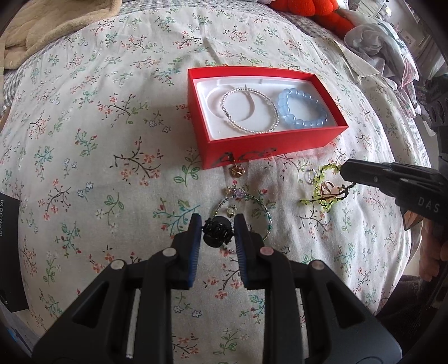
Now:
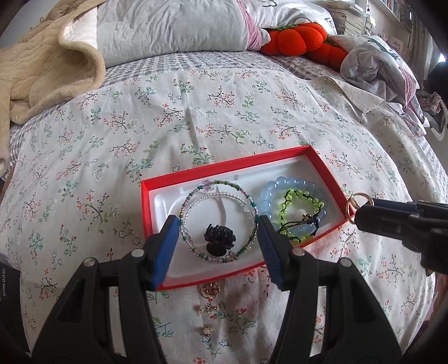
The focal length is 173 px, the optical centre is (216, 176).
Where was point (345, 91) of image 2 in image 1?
[345, 54]
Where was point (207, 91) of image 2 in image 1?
[224, 26]
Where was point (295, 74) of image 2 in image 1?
[301, 30]
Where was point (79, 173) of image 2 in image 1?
[98, 83]
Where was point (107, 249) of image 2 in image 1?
[136, 137]
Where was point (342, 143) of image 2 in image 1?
[337, 89]
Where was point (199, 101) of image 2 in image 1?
[216, 33]
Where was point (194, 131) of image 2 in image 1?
[215, 53]
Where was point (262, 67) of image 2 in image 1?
[273, 17]
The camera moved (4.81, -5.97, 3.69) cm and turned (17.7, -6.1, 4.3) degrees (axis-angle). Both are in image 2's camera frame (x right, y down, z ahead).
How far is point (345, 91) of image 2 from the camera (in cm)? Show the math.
Match in image 1: (345, 54)
Lens distortion: too large to triangulate
Estimated depth ≈ 34.6 cm
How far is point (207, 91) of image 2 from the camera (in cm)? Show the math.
Match in image 1: (224, 26)
Lens distortion: too large to triangulate
Estimated depth ≈ 32.7 cm
